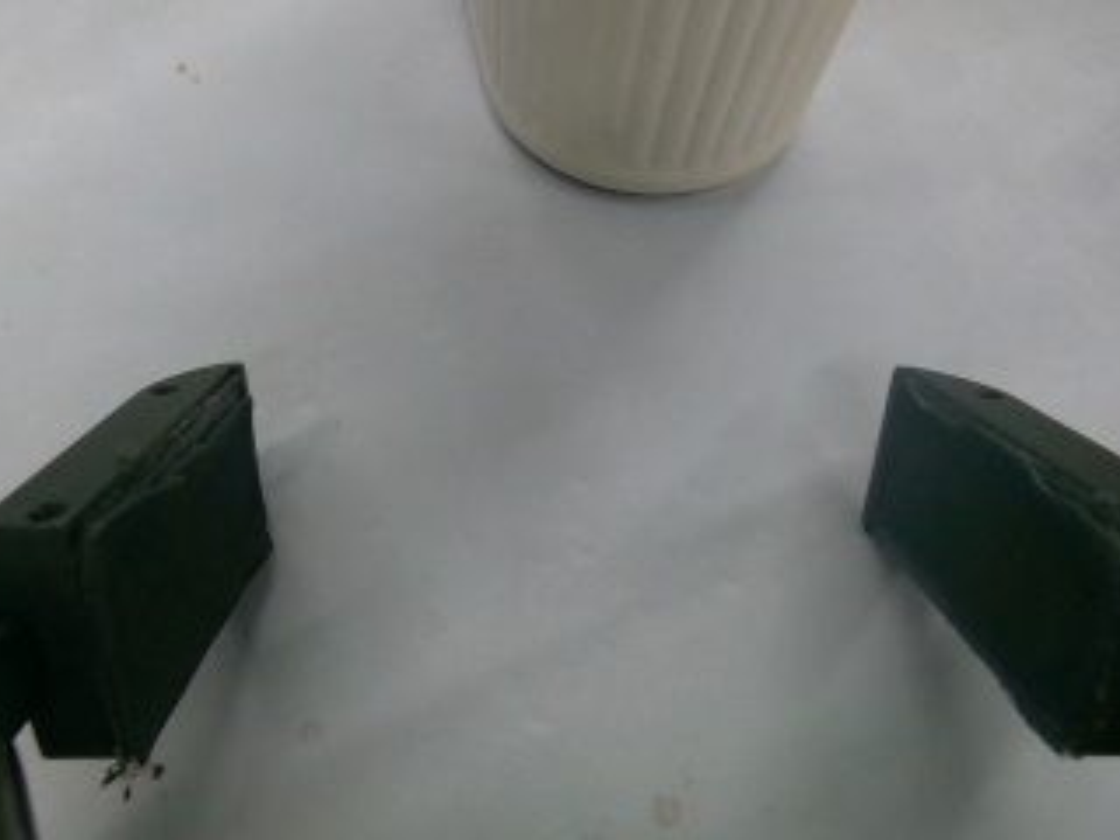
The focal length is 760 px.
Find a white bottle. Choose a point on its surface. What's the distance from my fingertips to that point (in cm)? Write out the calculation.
Where the fingertips would meet: pixel (586, 434), depth ≈ 11.2 cm
White bottle: pixel (649, 92), depth ≈ 10.6 cm
Ahead = object depth - fingertip depth = 10.6 - 11.2 = -0.6 cm
Right of the fingertips ≈ 0.8 cm
Down from the fingertips ≈ -4.8 cm
Total distance = √(ahead² + right² + down²) = √((-0.6)² + 0.8² + (-4.8)²) = 4.9 cm
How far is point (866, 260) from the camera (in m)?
0.12
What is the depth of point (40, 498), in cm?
6.2
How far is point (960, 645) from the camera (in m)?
0.10
